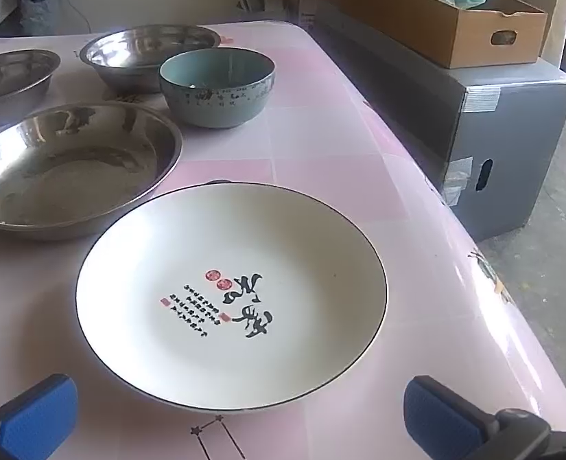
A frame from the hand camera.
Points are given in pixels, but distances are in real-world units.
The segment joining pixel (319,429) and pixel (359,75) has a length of 99.4 cm.
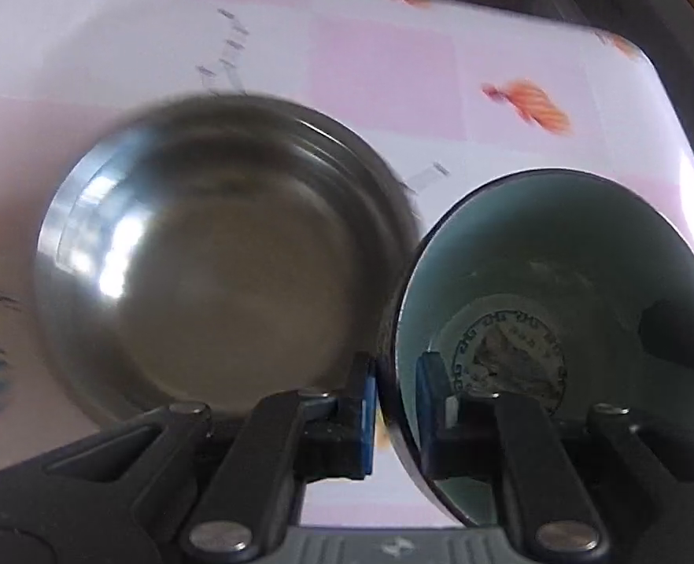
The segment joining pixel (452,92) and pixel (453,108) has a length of 1.3 cm.
